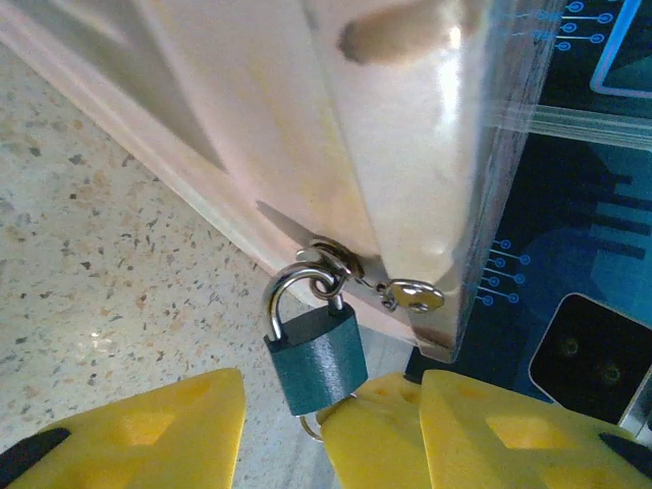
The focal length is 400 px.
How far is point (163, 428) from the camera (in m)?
0.071
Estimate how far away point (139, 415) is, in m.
0.070
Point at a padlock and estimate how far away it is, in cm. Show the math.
Pixel: (316, 348)
Edges: (288, 267), (336, 401)
Size in the image = sqrt((336 - 288)**2 + (401 - 267)**2) = 142 px
Real size ~ 3.9 cm
Distance from the camera = focal length * real size / size in the image = 400 * 3.9 / 142 = 11.0 cm
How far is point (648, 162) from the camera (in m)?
0.696
